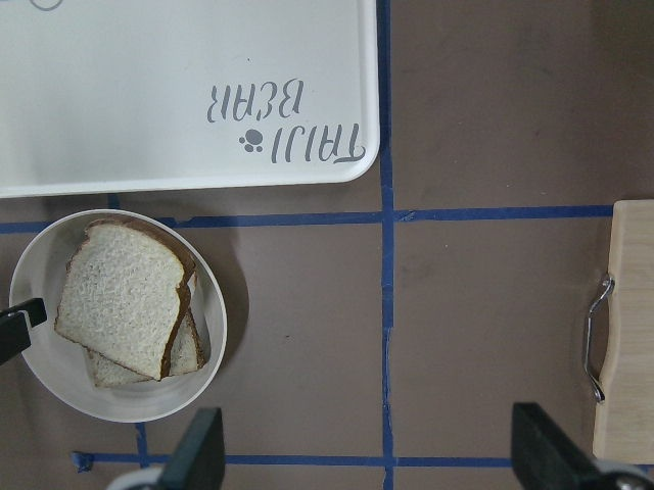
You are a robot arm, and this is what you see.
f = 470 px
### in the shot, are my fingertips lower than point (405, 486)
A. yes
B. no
B.

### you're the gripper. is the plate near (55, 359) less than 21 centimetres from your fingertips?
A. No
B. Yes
A.

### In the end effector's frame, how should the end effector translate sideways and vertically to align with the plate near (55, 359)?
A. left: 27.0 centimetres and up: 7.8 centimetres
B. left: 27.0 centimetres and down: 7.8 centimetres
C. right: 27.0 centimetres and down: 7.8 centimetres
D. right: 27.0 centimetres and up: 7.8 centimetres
B.

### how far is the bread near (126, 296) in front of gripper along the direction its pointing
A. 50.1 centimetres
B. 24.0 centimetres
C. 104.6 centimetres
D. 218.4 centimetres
B.

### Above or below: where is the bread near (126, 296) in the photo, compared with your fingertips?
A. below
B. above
B.

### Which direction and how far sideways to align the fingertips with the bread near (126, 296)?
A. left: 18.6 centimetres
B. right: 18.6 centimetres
A.

